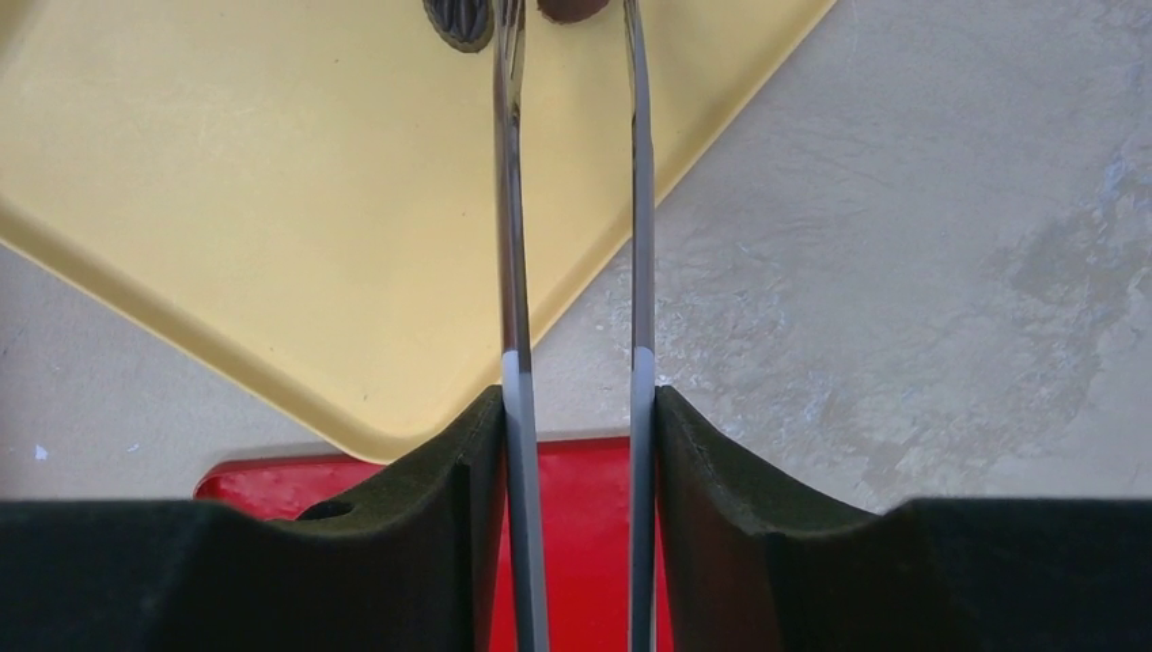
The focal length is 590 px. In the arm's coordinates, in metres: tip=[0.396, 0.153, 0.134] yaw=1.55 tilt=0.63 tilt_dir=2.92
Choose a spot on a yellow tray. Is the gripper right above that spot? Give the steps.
Yellow tray: pixel (246, 141)
Spot straight below the gripper: (544, 296)
Error right in the image: about -0.114 m
Error up in the image: about 0.065 m
Image right, in the arm's axes = (cos(yaw), sin(yaw)) = (cos(1.55), sin(1.55)) = (0.021, 1.000)
Image up, in the arm's axes = (-sin(yaw), cos(yaw)) = (-1.000, 0.021)
Move = error right * image right + error up * image up = -0.114 * (0.021, 1.000) + 0.065 * (-1.000, 0.021) = (-0.067, -0.113) m
New position = tip + move = (0.396, 0.153) + (-0.067, -0.113) = (0.329, 0.040) m
Distance to move = sqrt((-0.067)^2 + (-0.113)^2) = 0.131 m
Lined up (within 0.02 m)? 0.131 >= 0.02, so no
